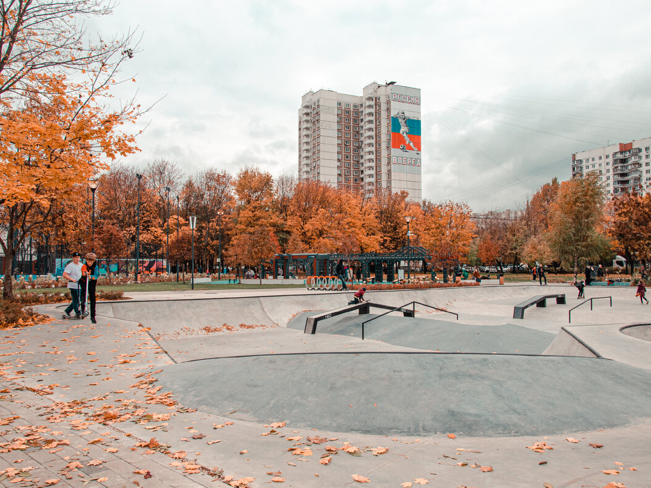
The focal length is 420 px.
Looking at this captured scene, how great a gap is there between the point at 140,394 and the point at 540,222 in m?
68.9

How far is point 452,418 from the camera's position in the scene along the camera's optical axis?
4.59m

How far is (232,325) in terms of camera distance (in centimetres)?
1347

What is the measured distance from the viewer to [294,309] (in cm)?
1611

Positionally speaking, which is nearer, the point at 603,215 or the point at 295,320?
the point at 295,320

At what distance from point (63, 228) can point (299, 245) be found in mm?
23923

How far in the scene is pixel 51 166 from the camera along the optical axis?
34.9ft

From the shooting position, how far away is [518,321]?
14.1 m

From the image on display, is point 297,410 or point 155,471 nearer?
point 155,471

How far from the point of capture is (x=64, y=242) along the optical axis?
27.0m

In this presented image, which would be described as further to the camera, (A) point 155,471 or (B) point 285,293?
(B) point 285,293

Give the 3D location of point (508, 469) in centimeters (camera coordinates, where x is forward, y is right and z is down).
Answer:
(342, 148, 183)

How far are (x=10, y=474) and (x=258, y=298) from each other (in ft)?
40.4

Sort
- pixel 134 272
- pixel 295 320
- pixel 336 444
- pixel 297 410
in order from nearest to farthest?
pixel 336 444
pixel 297 410
pixel 295 320
pixel 134 272

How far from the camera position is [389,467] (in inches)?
136

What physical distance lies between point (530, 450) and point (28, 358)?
8.01 m

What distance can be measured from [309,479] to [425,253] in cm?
3013

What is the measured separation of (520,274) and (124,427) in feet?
219

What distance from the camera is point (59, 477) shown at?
3181 mm

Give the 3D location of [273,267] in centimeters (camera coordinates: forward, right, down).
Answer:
(3834, -471, 219)

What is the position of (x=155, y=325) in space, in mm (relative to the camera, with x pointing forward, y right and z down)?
(12335, -4957, 2388)

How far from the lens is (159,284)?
3237 centimetres

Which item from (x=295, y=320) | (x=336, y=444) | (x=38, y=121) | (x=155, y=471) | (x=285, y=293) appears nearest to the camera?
(x=155, y=471)
